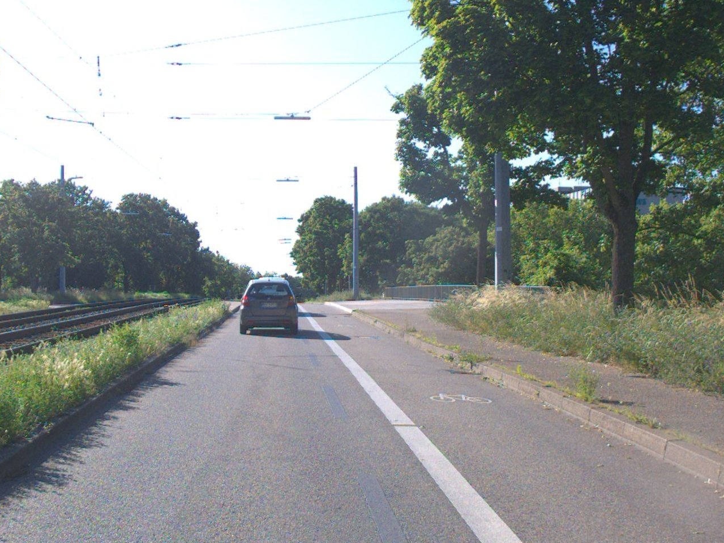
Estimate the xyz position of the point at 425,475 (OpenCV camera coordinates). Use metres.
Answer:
(0.50, 1.53, 7.26)

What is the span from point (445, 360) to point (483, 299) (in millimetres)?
6512

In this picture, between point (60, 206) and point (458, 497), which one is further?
point (60, 206)

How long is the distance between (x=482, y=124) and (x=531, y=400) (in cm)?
675

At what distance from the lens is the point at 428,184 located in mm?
29376

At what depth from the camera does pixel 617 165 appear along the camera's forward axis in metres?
18.3

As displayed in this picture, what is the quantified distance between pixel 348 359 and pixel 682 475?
1051 centimetres

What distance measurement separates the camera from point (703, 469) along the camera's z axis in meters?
7.74

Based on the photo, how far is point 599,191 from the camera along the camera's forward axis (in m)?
17.7

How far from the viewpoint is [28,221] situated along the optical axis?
64.9m

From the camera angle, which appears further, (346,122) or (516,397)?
(346,122)

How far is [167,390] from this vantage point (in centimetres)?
1237

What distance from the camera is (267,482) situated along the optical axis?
6.98 metres

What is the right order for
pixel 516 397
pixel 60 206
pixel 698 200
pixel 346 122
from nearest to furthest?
pixel 516 397, pixel 698 200, pixel 346 122, pixel 60 206

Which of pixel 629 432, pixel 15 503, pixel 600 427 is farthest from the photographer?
pixel 600 427

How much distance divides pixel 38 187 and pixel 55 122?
44.4 m

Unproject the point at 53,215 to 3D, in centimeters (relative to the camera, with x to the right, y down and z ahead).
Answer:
(-2361, -410, 6864)

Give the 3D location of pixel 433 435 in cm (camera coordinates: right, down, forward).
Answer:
(70, 154, 907)

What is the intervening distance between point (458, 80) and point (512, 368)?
5893 mm

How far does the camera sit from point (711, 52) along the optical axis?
15.3 meters

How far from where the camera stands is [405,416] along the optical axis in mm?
10337

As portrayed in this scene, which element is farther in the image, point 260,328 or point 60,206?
point 60,206

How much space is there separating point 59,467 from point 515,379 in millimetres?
7920
